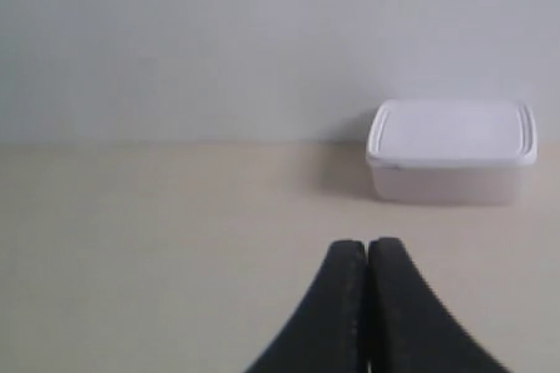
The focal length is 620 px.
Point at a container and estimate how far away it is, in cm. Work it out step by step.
Position in the image: (452, 154)
Opposite edges: (366, 152), (536, 152)
Apparent size = 536 - 366 = 170 px
Actual size ~ 18.5 cm
Depth = focal length * actual size / apparent size = 620 * 18.5 / 170 = 67.5 cm
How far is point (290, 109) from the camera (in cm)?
83.2
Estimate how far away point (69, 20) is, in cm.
80.6
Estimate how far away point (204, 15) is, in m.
0.772
